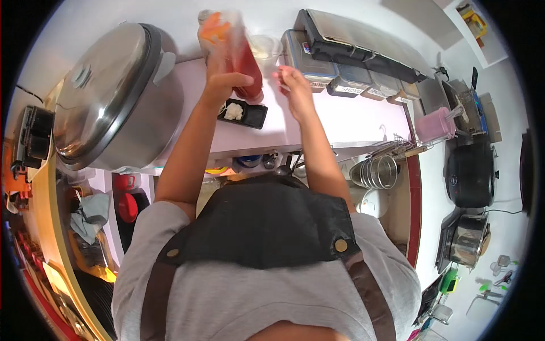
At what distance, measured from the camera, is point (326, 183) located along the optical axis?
1.109ft

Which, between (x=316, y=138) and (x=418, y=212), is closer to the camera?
(x=316, y=138)

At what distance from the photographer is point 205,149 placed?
28.6 centimetres

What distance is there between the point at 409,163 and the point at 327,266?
683 mm

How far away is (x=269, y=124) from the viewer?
47.3 cm

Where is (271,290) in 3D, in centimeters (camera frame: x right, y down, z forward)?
(0.3, 11.6, 14.1)

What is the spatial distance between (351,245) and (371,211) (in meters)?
0.946

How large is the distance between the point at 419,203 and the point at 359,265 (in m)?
0.627

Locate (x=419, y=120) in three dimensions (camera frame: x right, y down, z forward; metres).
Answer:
(0.658, -0.222, 0.508)

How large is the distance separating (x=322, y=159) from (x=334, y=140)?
0.248 meters

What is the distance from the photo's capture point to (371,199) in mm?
948

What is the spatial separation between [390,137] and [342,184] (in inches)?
14.81

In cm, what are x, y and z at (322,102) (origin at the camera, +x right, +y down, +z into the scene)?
(18.0, -22.9, 51.9)

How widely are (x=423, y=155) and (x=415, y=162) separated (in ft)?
0.158

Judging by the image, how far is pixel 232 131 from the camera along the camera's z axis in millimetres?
444

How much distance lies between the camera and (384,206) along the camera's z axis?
3.102 feet

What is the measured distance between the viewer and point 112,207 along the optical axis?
0.446m

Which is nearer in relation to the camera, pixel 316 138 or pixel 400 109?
pixel 316 138

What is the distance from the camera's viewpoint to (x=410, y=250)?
516 millimetres

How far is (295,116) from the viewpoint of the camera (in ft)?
1.168
